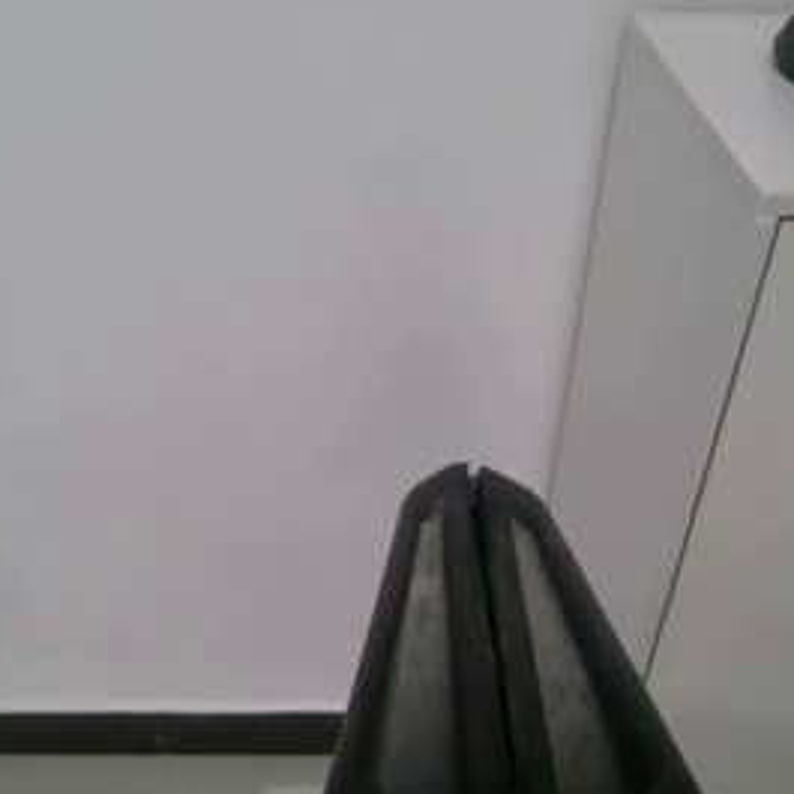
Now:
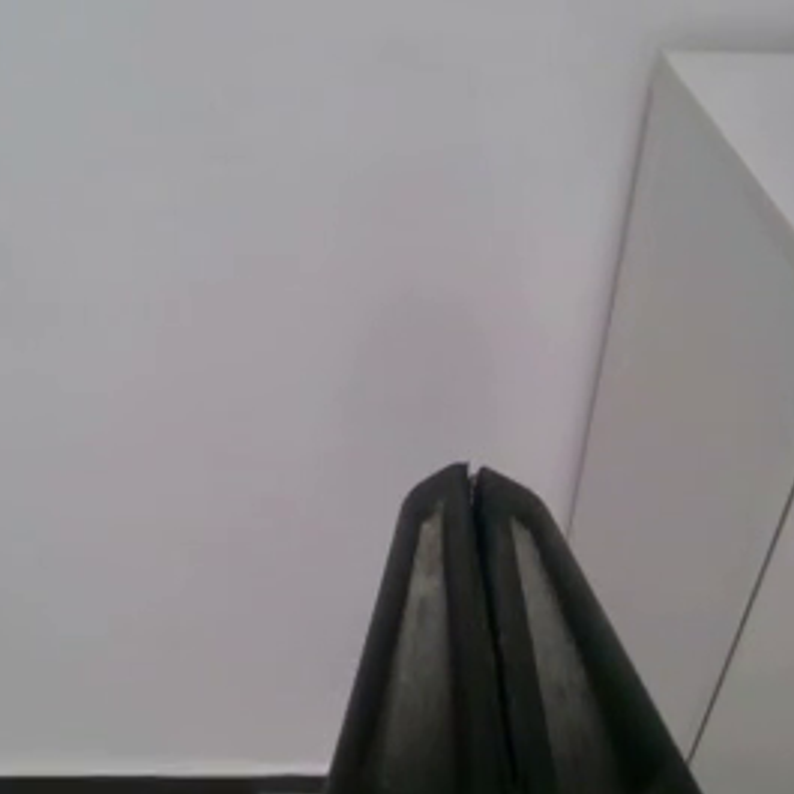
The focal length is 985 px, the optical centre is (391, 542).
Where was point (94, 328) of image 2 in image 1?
[120, 274]
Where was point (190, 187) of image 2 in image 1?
[208, 142]
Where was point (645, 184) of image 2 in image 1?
[617, 136]
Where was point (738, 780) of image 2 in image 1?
[701, 662]
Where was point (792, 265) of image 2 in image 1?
[730, 182]
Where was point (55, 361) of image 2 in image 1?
[84, 305]
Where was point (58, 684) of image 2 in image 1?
[80, 621]
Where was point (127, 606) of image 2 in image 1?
[146, 543]
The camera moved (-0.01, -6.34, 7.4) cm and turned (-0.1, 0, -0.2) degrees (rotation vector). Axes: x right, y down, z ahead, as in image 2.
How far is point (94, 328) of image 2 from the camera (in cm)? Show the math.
Same point in image 1: (120, 274)
Lens distortion: small
Without the rotation = (120, 274) rotated by (0.1, 0, 0.2) degrees = (121, 271)
Disparity in y = 271 - 328 = -57 px
Pixels from centre = 271 - 542 = -271 px
Depth = (focal length * move down - pixels from centre * move ahead) / disparity = (985 * (-6.34) - (-271) * 7.4) / (-57) = (-6244.9 - (-2005.4)) / (-57) = -4239.5 / (-57) = 74.4 cm
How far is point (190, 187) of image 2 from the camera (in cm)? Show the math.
Same point in image 1: (208, 142)
Lens distortion: small
Without the rotation = (208, 142) rotated by (0.1, 0, 0.2) degrees = (209, 139)
Disparity in y = 139 - 187 = -48 px
Pixels from centre = 139 - 542 = -403 px
Depth = (focal length * move down - pixels from centre * move ahead) / disparity = (985 * (-6.34) - (-403) * 7.4) / (-48) = (-6244.9 - (-2982.2)) / (-48) = -3262.7 / (-48) = 68.0 cm
